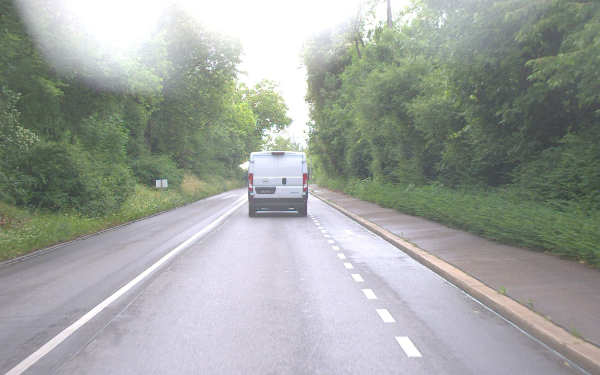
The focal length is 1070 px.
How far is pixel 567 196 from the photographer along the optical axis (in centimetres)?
1841

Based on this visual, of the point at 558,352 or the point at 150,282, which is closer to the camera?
the point at 558,352

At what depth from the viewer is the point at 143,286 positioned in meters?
14.3

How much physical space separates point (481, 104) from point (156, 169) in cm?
3712

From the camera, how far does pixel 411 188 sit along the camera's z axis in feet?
123

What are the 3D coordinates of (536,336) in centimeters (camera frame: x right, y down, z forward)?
(216, 138, 972)

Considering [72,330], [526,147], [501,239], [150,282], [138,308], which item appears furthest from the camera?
[526,147]

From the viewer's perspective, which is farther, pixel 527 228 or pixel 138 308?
pixel 527 228

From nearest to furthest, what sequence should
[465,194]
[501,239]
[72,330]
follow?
[72,330] → [501,239] → [465,194]

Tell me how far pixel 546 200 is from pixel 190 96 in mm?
57630

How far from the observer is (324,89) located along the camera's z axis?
70703 mm

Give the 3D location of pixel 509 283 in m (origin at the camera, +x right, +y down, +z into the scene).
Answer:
(2.58, 1.21, 13.03)

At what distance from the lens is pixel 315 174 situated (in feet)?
117

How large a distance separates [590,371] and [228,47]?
72.1 metres

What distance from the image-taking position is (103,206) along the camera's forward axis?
107 ft

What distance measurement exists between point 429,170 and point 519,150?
12.5 m

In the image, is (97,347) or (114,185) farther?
(114,185)

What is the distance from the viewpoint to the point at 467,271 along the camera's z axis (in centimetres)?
1478

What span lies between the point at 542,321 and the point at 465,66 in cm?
978

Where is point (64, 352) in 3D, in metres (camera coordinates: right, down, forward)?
(-1.96, 1.41, 8.98)

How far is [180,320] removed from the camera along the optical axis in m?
11.0

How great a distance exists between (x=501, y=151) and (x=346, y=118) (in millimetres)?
32729

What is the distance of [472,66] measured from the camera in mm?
19120
